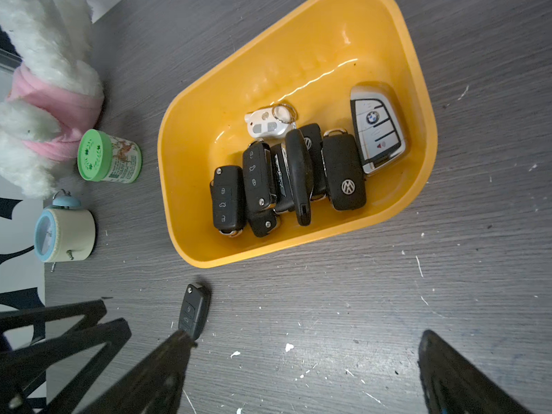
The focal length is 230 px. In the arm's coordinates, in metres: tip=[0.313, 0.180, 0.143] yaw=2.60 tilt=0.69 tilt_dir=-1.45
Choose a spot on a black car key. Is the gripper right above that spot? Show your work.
Black car key: at (197, 295)
Spot straight below the gripper: (377, 276)
Gap right in the image: about -0.213 m
Gap up in the image: about -0.038 m
Image right, in the arm's axes = (cos(yaw), sin(yaw)) = (cos(2.60), sin(2.60)) = (-0.857, 0.516)
Image up, in the arm's axes = (-sin(yaw), cos(yaw)) = (-0.516, -0.857)
Move = gap right * image right + gap up * image up = -0.213 * (-0.857, 0.516) + (-0.038) * (-0.516, -0.857) = (0.202, -0.077) m
New position = tip + move = (0.313, 0.180) + (0.202, -0.077) = (0.515, 0.103) m
Distance to move = sqrt(0.202^2 + (-0.077)^2) = 0.216 m
Lined up (within 0.02 m)? 0.216 >= 0.02, so no
